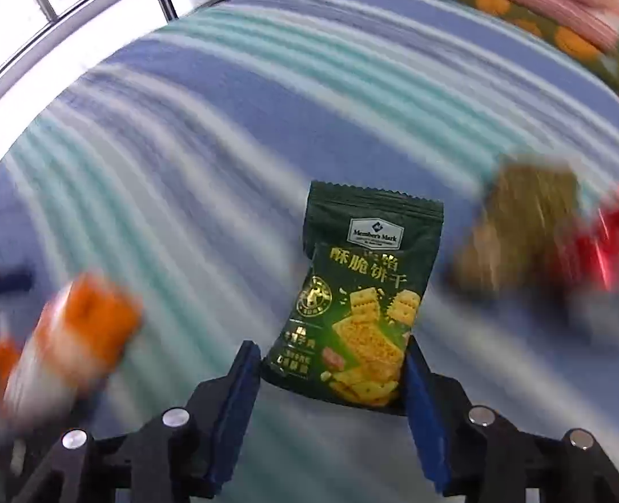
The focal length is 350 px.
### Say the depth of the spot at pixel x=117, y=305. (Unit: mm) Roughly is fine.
142 mm.

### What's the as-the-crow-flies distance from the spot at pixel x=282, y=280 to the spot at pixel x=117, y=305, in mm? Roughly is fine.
78 mm.

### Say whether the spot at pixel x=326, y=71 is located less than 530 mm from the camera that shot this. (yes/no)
Yes.

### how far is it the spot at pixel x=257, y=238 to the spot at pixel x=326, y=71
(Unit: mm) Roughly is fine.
136 mm.

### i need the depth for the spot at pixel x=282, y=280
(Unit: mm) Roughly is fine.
155 mm.

